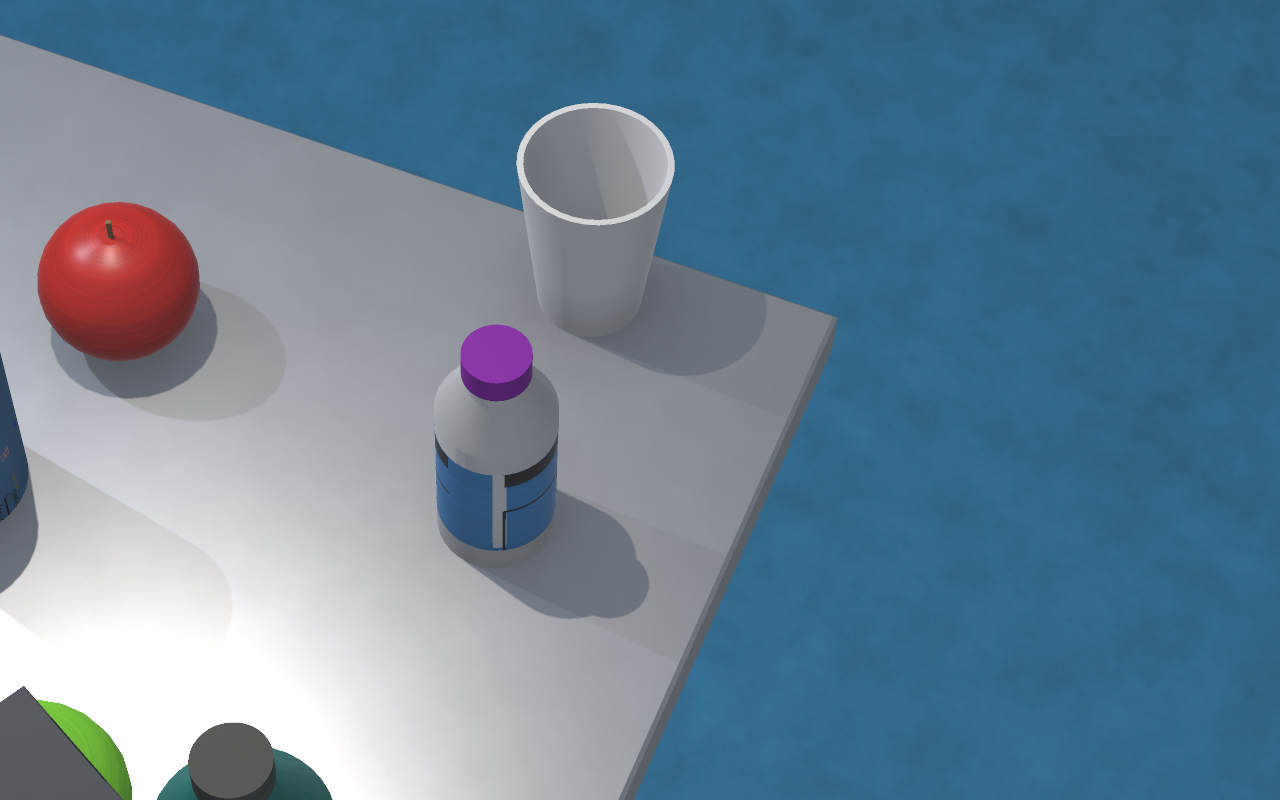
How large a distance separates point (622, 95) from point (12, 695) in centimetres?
166.4

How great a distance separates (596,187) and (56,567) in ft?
0.996

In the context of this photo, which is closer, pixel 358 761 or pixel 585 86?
pixel 358 761

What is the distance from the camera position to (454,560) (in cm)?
123.8

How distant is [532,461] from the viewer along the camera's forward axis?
1.175 meters

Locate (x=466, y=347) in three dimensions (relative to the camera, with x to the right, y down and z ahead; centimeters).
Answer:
(-7.2, -2.2, 114.9)

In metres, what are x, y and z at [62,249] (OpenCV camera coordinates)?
(-0.260, -0.068, 1.250)

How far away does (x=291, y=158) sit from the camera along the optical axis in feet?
4.481

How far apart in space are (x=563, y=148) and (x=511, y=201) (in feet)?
3.956

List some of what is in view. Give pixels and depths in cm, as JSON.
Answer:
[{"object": "bottle", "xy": [496, 451], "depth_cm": 116.3}]

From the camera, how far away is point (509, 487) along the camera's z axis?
1184 mm

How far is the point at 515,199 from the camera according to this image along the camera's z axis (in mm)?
2481

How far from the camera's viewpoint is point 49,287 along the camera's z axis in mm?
1252

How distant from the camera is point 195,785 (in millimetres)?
972

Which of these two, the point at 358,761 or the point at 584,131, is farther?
the point at 584,131

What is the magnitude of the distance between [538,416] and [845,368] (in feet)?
4.083

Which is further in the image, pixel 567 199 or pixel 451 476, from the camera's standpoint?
pixel 567 199

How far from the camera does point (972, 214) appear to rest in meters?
2.493
